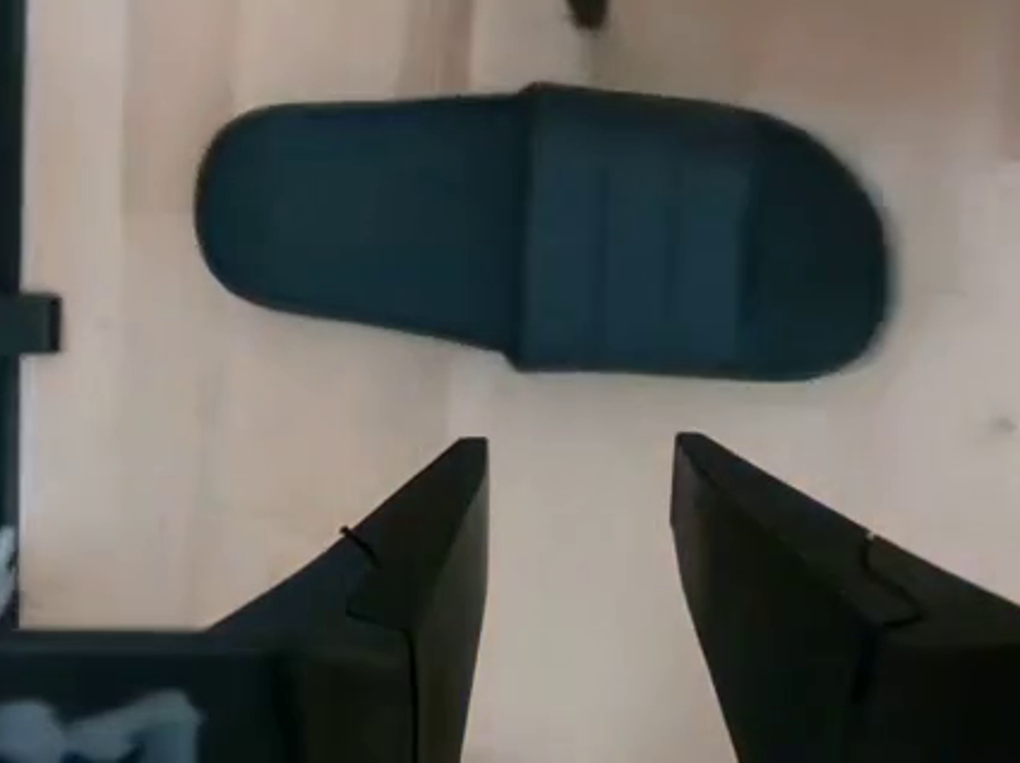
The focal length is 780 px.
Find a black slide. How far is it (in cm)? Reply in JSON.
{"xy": [572, 226], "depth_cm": 24.0}
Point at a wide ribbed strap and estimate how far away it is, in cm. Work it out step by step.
Location: (639, 159)
Edge pixels: (627, 367), (644, 98)
Size in pixels = sqrt((644 - 627)^2 + (367 - 98)^2) = 270 px
Physical size: about 8.4 cm
Distance from the camera = focal length * physical size / size in pixels = 780 * 8.4 / 270 = 24.3 cm
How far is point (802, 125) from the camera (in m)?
0.267
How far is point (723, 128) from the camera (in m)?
0.243
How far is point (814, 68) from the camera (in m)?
0.266
